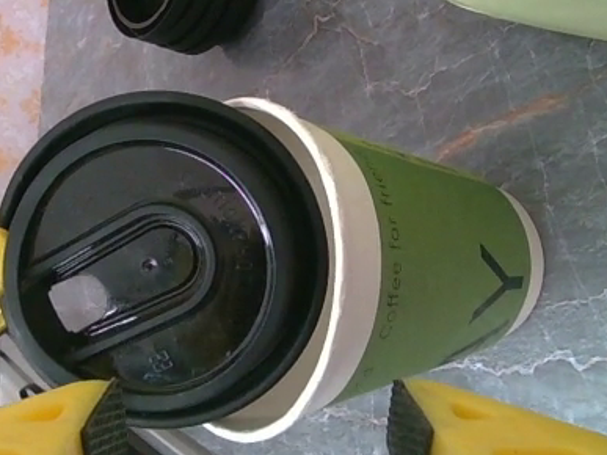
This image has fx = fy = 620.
**Question:** What's the z-distance of the spot at pixel column 192, row 253 from the camera? Measure in cm. Tell me briefly.
**Answer:** Depth: 14.6 cm.

**Question:** What's the z-distance of the spot at pixel column 116, row 292 from the camera? Measure in cm. Tell me briefly.
**Answer:** Depth: 15.1 cm.

**Question:** What's the z-distance of the spot at pixel column 421, row 287 from the camera? Measure in cm. Tell me briefly.
**Answer:** Depth: 15.5 cm.

**Question:** What's the z-distance of the spot at pixel column 383, row 134 from the camera? Measure in cm. Tell me briefly.
**Answer:** Depth: 26.9 cm.

**Question:** What's the z-distance of the spot at pixel column 422, row 447 from the camera? Measure in cm. Tell me briefly.
**Answer:** Depth: 8.3 cm.

**Question:** What's the z-distance of the spot at pixel column 206, row 167 from the camera? Measure in cm. Tell me briefly.
**Answer:** Depth: 14.6 cm.

**Question:** Depth to the spot at pixel column 581, row 267, please. Measure in cm. Tell me briefly.
**Answer:** Somewhere near 20.5 cm.

